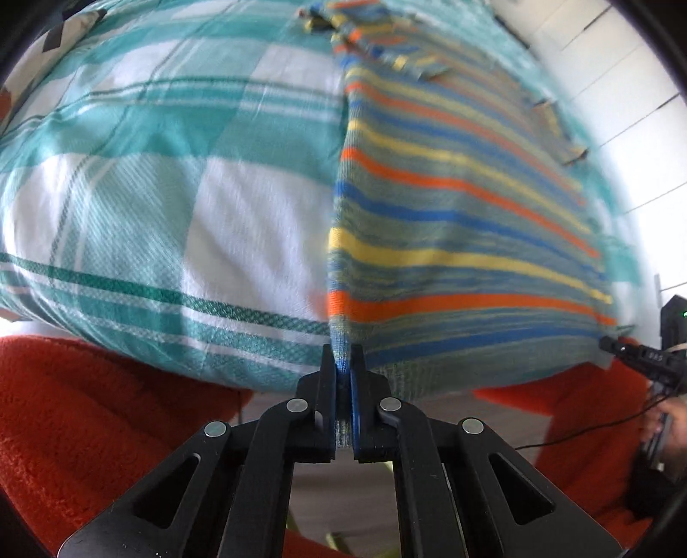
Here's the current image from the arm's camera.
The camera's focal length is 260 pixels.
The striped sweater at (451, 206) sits 5.9 in from the camera.
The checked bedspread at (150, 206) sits 3.9 in from the camera.
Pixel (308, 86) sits 6.2 in from the camera.
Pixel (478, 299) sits 5.6 in from the camera.
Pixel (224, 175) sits 4.6 in from the camera.
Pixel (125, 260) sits 3.7 in from the camera.
